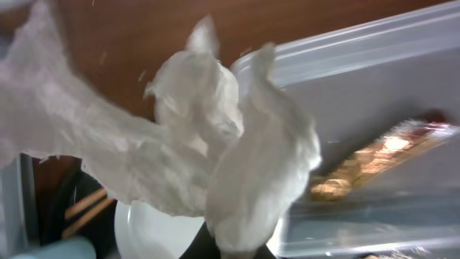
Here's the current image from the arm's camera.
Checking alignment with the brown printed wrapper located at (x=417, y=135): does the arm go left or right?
Going by the photo, right.
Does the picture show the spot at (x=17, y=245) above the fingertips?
No.
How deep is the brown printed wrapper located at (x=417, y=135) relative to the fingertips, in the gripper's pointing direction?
161 millimeters along the approach axis.
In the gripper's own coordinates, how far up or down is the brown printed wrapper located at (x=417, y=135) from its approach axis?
Shift 43 millimeters down.
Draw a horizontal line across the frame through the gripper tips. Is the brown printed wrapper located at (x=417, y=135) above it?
Yes.
